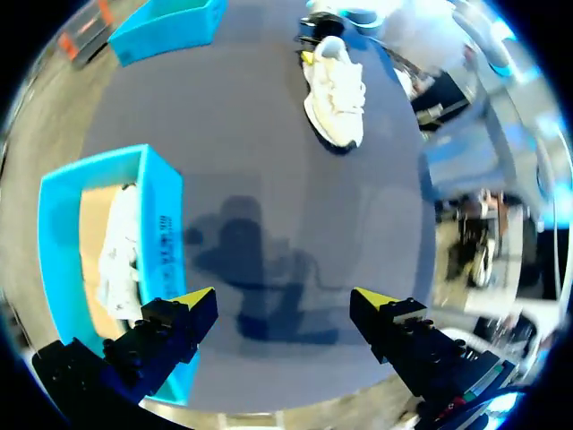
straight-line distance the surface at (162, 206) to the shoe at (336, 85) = 0.35 m
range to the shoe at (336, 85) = 0.27 m
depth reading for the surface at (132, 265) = 0.20 m
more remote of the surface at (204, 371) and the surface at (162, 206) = the surface at (204, 371)
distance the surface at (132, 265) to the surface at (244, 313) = 0.21 m
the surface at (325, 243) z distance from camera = 0.35 m
